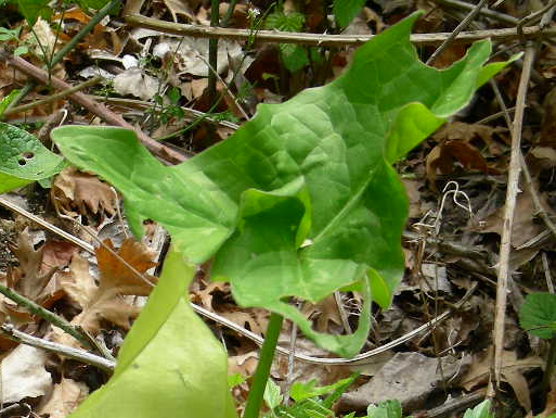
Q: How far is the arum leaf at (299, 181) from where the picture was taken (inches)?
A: The camera is 22.9 inches from the arum leaf at (299, 181).
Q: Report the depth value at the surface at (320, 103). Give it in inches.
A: The camera is 25.0 inches from the surface at (320, 103).
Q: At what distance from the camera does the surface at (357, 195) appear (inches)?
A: Depth: 23.9 inches.
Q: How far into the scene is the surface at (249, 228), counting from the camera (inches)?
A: Looks like 23.3 inches.
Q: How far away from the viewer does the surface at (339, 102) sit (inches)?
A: Close to 24.9 inches.
